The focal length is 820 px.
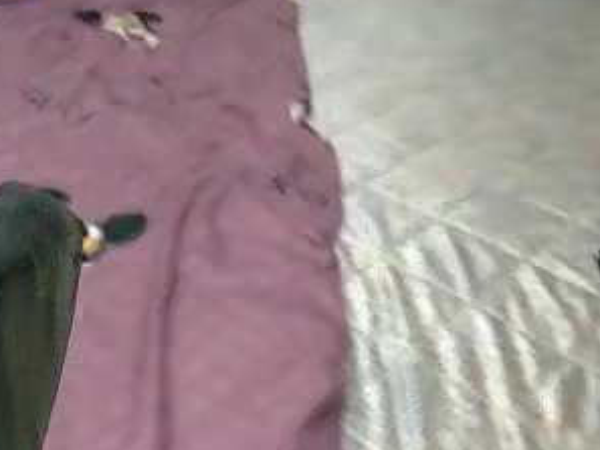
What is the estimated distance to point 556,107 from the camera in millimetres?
1016

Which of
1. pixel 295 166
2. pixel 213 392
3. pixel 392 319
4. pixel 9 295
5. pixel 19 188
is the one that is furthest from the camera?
pixel 295 166

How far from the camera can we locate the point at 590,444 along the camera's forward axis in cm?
58.2

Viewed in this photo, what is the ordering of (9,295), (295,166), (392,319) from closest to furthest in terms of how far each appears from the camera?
(9,295) < (392,319) < (295,166)

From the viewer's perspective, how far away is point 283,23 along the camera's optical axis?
3.768 ft

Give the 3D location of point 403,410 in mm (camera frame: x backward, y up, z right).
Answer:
(-600, -132, 73)

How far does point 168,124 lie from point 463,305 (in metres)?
0.38

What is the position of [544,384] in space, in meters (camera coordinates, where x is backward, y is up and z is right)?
(-0.628, -0.118, 0.181)

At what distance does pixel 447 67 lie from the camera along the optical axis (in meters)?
1.10

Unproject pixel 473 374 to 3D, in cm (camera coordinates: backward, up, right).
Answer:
(-63.2, -11.2, 13.0)

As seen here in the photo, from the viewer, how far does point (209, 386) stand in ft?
1.89

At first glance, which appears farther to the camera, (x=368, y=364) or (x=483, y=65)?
(x=483, y=65)

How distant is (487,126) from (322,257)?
1.162ft

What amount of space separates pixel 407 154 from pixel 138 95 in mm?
310

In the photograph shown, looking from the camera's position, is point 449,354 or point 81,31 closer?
point 449,354

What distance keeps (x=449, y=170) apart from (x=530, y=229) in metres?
0.12

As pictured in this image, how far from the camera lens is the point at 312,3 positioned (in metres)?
1.28

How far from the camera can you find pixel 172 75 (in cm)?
97.9

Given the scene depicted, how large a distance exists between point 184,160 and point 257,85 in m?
0.18

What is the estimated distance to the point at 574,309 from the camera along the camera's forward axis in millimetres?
701

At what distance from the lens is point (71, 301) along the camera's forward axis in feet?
0.33

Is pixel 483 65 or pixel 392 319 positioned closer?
pixel 392 319

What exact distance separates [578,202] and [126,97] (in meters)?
0.50
